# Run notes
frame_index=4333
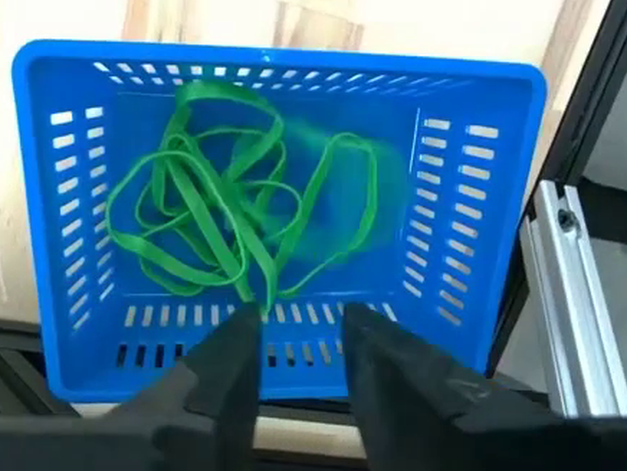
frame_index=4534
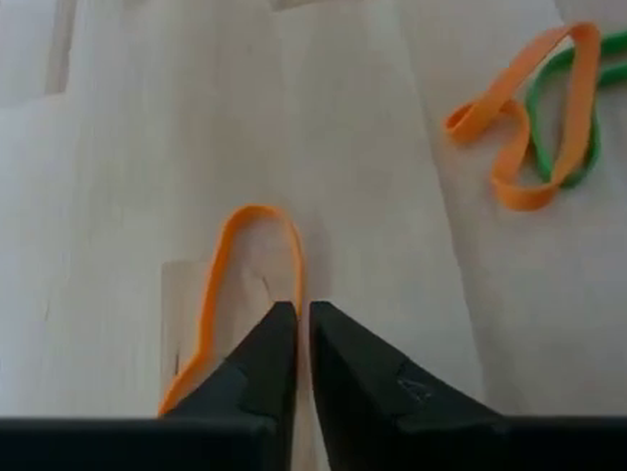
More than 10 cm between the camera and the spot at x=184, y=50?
yes
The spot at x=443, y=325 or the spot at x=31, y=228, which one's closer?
spot at x=443, y=325
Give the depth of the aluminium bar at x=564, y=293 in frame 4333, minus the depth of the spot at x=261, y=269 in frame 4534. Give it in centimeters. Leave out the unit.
6.3
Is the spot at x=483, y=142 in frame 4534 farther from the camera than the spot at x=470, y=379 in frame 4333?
yes
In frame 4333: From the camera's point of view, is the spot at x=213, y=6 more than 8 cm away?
yes
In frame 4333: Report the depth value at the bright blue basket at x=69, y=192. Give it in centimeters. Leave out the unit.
14.0
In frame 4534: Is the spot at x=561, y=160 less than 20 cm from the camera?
yes
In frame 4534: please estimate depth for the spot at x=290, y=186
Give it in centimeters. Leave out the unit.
14.7
